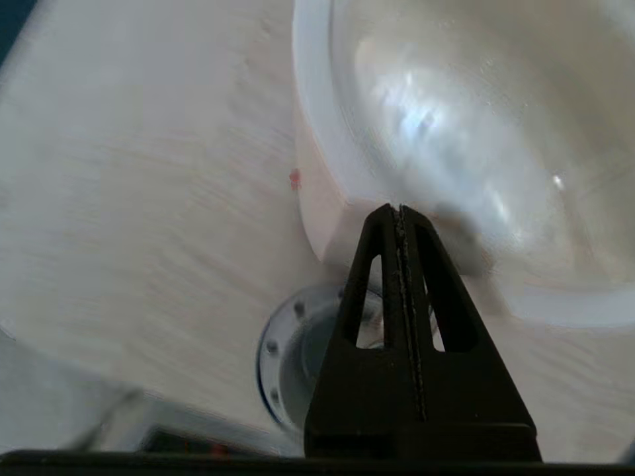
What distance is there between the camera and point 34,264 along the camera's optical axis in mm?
369

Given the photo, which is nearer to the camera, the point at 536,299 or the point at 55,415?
the point at 536,299

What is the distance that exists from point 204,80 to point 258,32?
68mm

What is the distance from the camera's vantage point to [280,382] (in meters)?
0.311

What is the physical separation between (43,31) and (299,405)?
0.388 m

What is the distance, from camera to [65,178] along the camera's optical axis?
0.379 m

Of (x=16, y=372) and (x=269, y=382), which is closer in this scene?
(x=269, y=382)

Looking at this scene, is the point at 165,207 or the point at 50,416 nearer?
the point at 165,207

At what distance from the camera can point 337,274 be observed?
366mm

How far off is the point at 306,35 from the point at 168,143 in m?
0.267

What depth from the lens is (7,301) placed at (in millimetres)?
365

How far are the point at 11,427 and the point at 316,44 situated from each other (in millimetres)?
1294

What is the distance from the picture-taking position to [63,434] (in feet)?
3.498

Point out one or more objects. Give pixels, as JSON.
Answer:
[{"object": "cup", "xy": [316, 348]}, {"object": "blurred tap", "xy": [467, 234]}]

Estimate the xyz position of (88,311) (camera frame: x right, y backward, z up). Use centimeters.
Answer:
(-18.7, -36.4, -6.1)

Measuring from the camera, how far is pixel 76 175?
37.9 centimetres

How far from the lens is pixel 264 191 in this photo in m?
0.379

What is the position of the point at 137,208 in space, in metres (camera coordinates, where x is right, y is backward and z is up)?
(-0.152, -0.376, 0.025)
